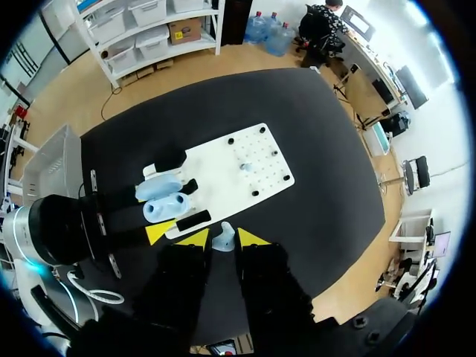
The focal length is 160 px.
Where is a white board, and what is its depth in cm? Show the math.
Pixel: (227, 186)
Endpoints: (205, 142), (232, 214)
Size in the image = sqrt((232 - 205)**2 + (214 - 142)**2) = 77 px
Physical size ~ 15.8 cm
Depth = focal length * physical size / size in the image = 160 * 15.8 / 77 = 32.8 cm
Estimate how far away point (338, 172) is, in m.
0.358
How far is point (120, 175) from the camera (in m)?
0.297
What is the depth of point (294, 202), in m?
0.327
